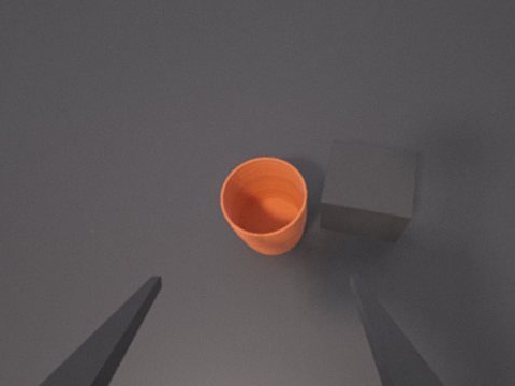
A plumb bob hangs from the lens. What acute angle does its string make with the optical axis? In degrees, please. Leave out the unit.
27

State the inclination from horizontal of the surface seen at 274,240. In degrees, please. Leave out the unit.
89

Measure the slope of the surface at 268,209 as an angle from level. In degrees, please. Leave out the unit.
0

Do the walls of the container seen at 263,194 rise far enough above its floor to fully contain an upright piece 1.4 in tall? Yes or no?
yes

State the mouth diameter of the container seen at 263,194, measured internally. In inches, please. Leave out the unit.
2.5

